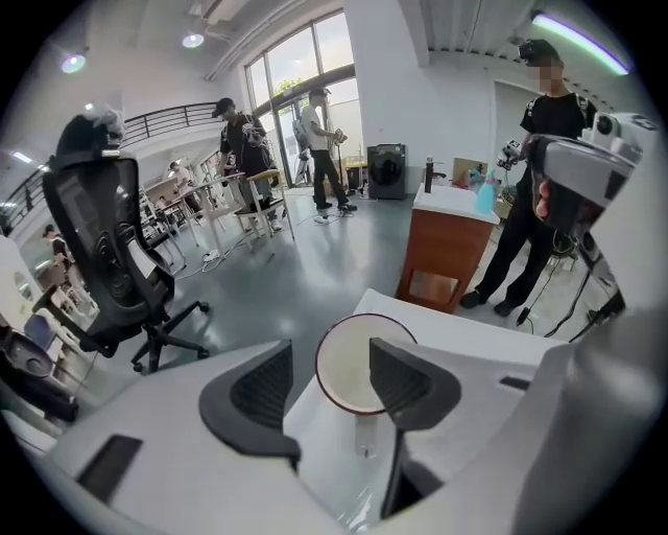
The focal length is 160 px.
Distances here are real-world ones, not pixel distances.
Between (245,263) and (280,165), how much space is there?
4.434 meters

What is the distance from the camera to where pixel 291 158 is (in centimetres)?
409.3

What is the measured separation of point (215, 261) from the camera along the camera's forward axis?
1.520 meters

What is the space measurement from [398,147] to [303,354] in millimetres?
3011

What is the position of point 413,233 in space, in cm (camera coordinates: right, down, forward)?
(42.3, -17.0, 76.8)

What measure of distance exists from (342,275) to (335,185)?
1.593 m

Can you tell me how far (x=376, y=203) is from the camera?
2.486 meters

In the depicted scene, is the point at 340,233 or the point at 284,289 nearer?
the point at 284,289

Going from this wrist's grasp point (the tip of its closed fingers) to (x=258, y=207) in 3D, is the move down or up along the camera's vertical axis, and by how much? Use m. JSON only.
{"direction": "up", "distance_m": 0.536}

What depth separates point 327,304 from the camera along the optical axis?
0.982m

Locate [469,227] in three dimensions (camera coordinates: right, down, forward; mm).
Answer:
(633, -180, 591)

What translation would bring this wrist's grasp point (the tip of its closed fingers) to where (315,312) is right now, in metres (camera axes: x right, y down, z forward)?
(-0.115, 0.235, 0.827)

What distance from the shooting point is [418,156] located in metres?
2.511

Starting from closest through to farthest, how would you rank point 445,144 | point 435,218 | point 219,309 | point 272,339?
point 435,218
point 272,339
point 219,309
point 445,144

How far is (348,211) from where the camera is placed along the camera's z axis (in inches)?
88.63

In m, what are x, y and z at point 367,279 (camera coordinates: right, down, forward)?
(0.250, 0.099, 1.119)

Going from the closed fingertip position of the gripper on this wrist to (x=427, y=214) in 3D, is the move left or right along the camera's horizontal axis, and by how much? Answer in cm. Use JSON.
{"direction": "right", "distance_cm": 44.5}

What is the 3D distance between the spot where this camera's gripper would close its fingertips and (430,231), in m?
0.802

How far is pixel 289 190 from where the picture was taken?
4.163 meters

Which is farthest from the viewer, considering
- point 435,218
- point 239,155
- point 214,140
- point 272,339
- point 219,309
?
point 214,140

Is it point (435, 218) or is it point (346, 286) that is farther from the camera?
point (346, 286)

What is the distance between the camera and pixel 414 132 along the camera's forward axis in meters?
2.268

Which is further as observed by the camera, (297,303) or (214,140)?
(214,140)

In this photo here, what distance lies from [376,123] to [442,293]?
3425 mm

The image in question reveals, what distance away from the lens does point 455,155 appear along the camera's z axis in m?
2.138

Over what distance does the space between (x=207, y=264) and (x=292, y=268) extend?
1.091 meters

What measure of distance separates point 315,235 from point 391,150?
2.026 metres
